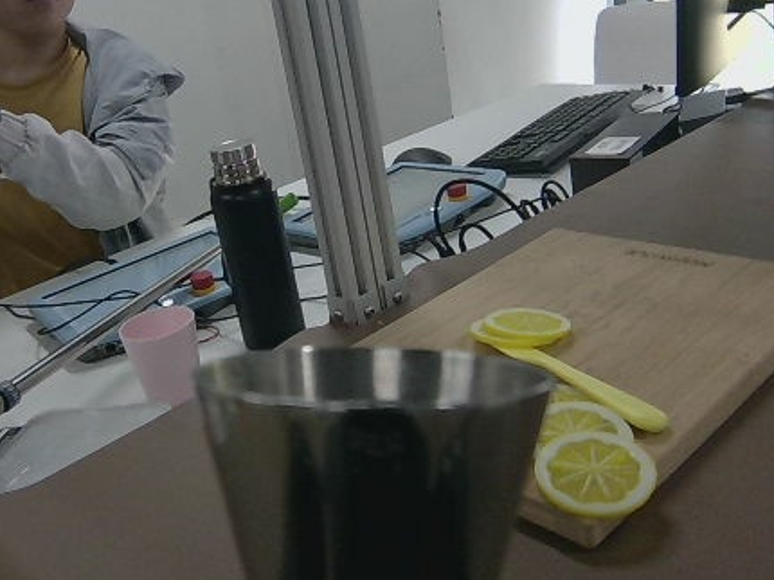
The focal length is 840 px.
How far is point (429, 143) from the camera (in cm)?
160.6
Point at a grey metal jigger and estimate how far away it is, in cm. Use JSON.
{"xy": [371, 463], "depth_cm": 13.9}
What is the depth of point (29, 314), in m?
1.138
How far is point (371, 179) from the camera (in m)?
0.664
